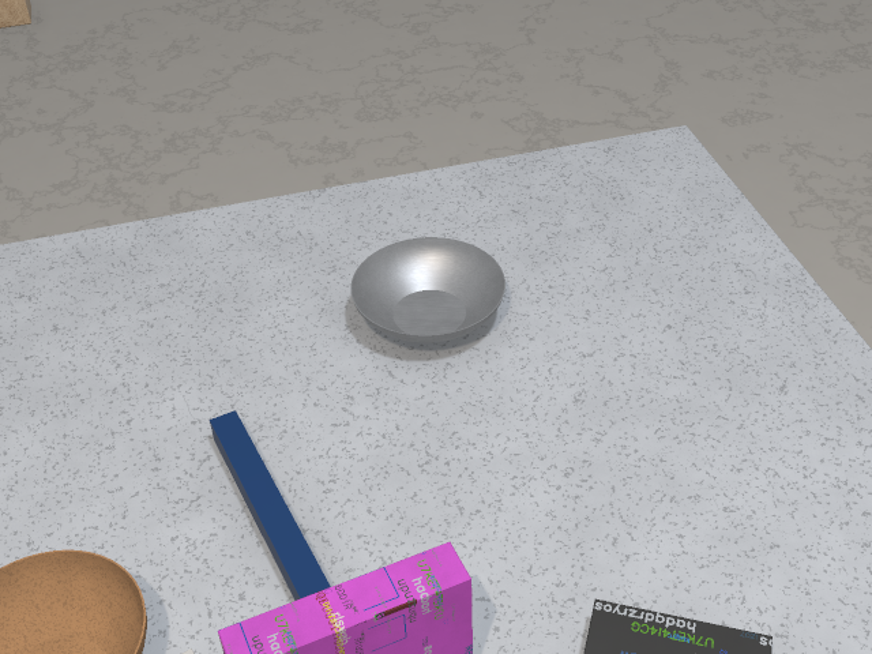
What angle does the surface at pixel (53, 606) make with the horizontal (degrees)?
44
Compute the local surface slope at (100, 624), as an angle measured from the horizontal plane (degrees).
40
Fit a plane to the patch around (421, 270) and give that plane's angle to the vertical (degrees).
53
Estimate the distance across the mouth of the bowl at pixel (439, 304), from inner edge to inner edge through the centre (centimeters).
13.7
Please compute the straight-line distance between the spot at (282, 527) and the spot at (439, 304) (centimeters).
29.8
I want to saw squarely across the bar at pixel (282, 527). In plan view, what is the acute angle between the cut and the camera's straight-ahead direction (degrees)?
63
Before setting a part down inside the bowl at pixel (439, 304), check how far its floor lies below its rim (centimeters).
3.5
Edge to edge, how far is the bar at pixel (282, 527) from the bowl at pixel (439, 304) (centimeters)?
14.1
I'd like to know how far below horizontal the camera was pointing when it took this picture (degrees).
41
